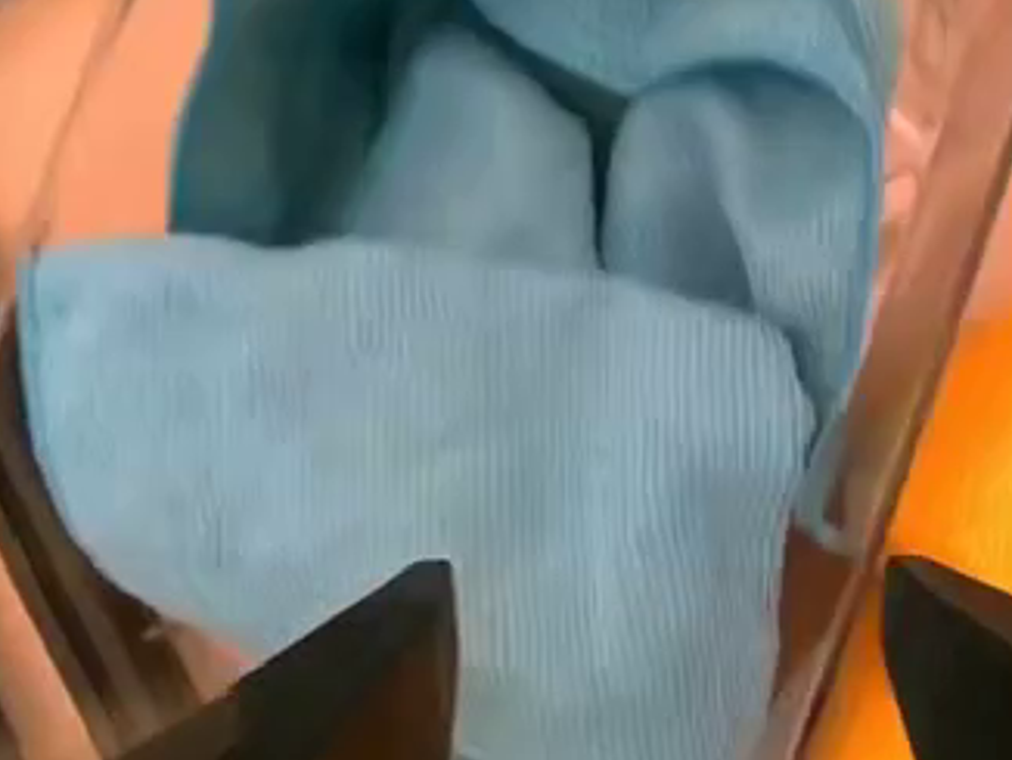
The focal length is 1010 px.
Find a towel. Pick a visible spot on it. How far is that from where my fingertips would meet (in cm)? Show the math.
Where the fingertips would meet: pixel (663, 617), depth ~ 11.0 cm
Towel: pixel (470, 348), depth ~ 19.0 cm
Forward = object depth - fingertip depth = 19.0 - 11.0 = 8.0 cm
Right of the fingertips ~ -2.9 cm
Down from the fingertips ~ -3.6 cm
Straight-line distance = sqrt(forward**2 + right**2 + down**2) = sqrt(8.0**2 + (-2.9)**2 + (-3.6)**2) = 9.2 cm
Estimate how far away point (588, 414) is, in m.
0.187
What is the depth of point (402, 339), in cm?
19.1
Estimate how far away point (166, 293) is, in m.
0.197
